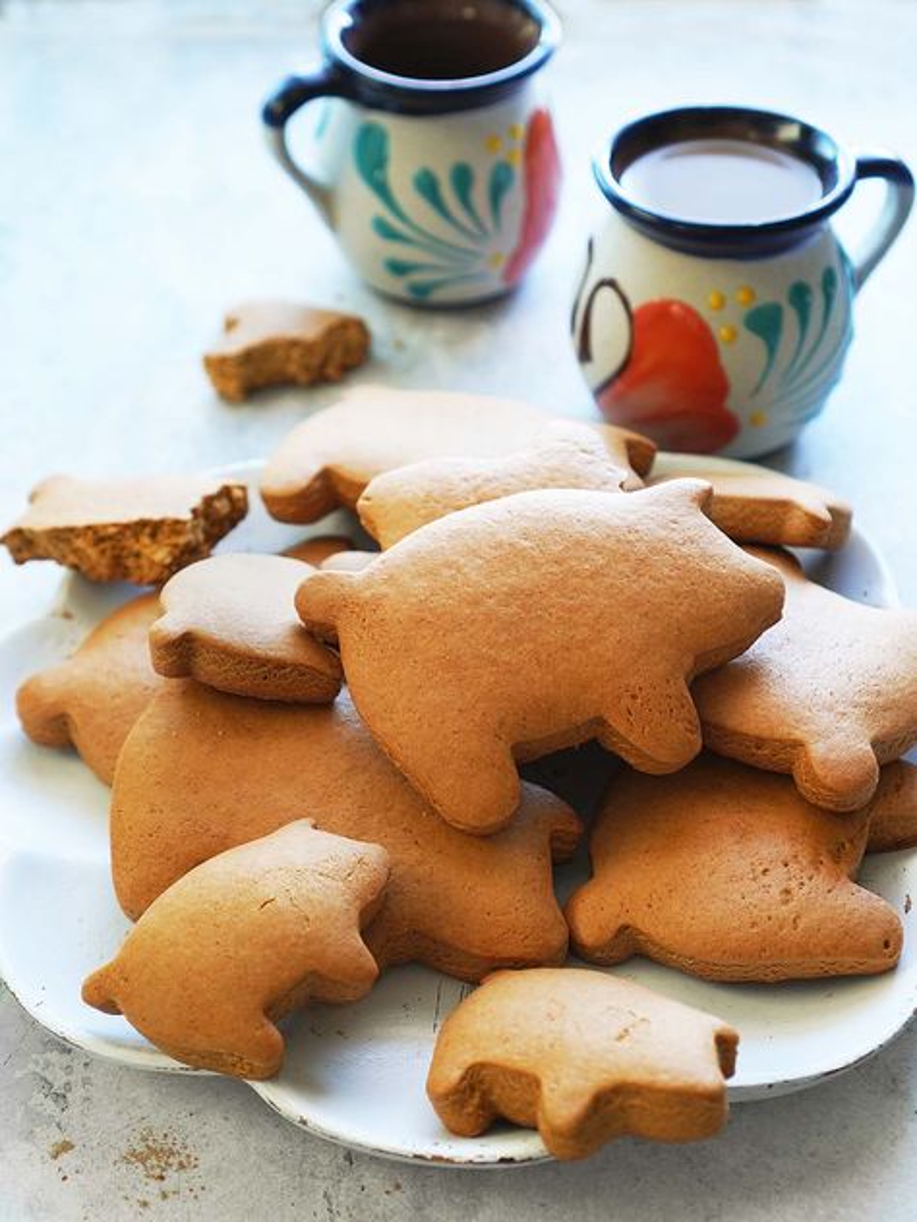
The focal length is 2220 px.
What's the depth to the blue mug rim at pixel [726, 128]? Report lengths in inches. 25.9 in.
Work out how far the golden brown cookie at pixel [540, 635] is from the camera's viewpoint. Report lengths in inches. 21.2 in.
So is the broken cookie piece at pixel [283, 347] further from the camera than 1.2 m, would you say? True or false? False.
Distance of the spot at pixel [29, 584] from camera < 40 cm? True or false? False.
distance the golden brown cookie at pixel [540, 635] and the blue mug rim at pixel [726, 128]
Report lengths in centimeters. 20.1 cm.
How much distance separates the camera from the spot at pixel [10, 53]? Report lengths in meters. 0.908 m.
